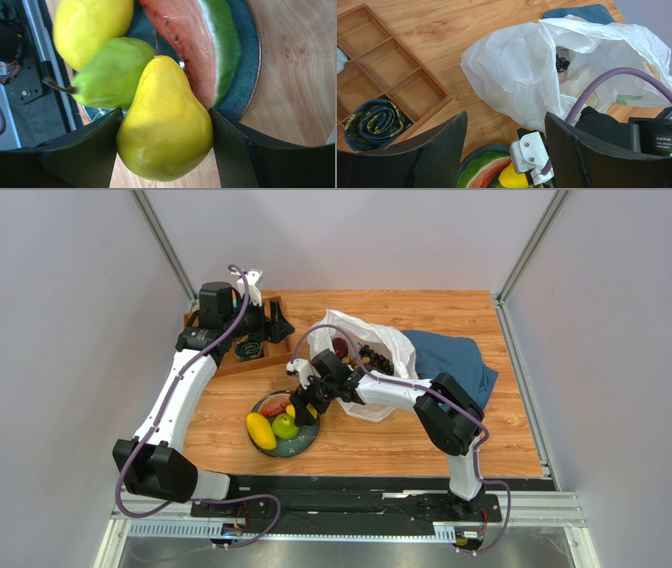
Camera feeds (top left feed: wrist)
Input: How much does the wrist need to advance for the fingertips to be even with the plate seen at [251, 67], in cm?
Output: ~2.5 centimeters.
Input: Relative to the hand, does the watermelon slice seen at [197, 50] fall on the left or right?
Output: Right.
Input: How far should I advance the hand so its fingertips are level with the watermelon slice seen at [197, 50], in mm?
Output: ~31 millimeters.
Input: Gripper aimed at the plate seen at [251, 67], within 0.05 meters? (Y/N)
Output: N.
